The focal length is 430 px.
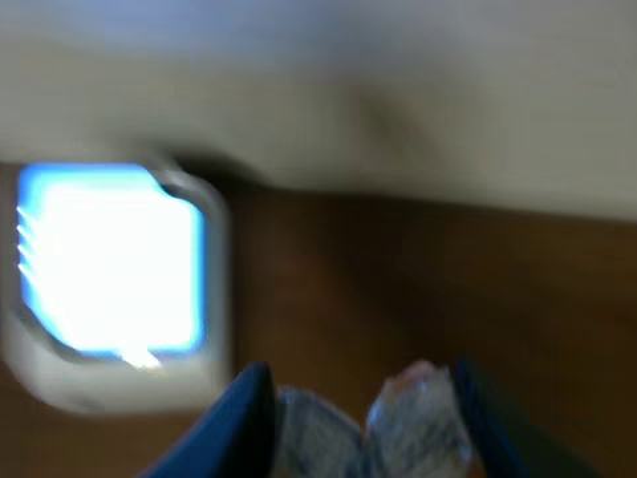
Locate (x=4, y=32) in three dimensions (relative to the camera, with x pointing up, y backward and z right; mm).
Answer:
(94, -208, -142)

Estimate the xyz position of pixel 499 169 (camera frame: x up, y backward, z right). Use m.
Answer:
(0.049, -0.293, 0.128)

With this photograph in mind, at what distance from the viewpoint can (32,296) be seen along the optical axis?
0.280 metres

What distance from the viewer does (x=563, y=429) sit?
284 mm

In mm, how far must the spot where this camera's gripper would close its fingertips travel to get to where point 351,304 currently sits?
207

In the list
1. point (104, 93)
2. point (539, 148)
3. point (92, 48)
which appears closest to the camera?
point (92, 48)

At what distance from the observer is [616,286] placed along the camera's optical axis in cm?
32.7

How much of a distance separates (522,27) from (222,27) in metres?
0.133

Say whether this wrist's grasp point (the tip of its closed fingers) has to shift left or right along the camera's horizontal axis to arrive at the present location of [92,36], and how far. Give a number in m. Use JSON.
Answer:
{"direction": "left", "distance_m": 0.111}

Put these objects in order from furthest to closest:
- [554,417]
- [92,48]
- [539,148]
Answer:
[554,417] → [539,148] → [92,48]

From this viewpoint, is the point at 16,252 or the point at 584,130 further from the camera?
the point at 16,252

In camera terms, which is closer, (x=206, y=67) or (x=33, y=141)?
(x=206, y=67)

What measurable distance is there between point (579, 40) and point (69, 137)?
29.4 centimetres

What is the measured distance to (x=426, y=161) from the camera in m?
0.290

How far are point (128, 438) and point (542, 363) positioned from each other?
0.277 m

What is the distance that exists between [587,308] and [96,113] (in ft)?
1.201

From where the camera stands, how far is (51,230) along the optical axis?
0.933 ft

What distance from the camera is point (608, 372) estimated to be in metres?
0.302

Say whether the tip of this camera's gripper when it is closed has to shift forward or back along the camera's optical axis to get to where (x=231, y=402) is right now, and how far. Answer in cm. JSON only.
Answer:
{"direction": "back", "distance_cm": 1.8}

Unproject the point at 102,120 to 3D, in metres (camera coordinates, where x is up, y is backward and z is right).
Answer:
(0.070, -0.265, -0.127)

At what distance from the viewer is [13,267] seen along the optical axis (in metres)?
0.286

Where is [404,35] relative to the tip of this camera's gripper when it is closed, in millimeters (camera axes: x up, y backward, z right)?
(126, -96, 31)

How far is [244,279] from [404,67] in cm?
17.0

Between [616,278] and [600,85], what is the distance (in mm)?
190

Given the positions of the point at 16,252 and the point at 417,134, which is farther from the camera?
the point at 16,252

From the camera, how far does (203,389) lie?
0.262 meters

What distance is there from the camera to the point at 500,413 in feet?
0.220
